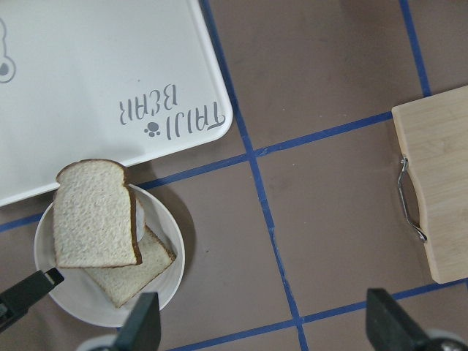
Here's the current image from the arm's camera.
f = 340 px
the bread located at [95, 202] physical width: 10 centimeters.
